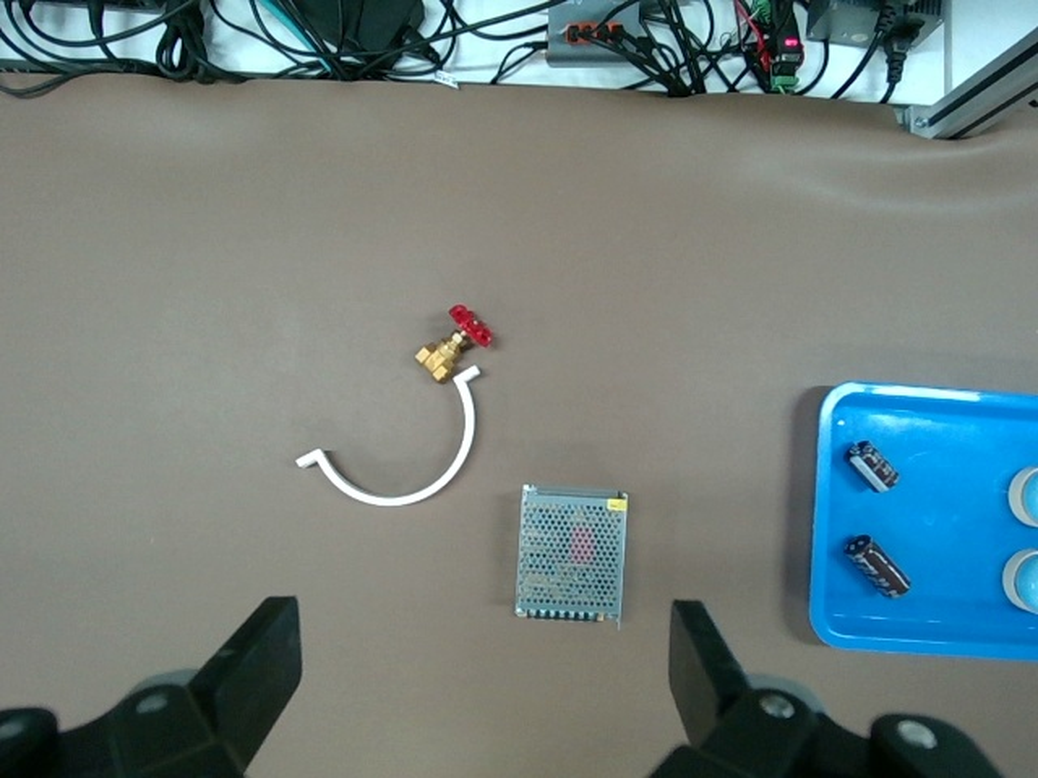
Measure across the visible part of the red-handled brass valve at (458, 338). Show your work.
Physical size ~ 7.2 cm
Edges: (426, 371), (478, 319)
Size in pixels = sqrt((478 - 426)**2 + (371 - 319)**2) = 74 px
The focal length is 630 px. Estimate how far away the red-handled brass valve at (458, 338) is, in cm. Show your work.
Distance from the camera = focal length * physical size / size in pixels = 630 * 7.2 / 74 = 61.3 cm
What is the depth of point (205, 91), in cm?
64.6
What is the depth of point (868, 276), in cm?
66.1
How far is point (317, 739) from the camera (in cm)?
61.5
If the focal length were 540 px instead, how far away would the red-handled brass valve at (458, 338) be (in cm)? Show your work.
Distance from the camera = focal length * physical size / size in pixels = 540 * 7.2 / 74 = 52.5 cm
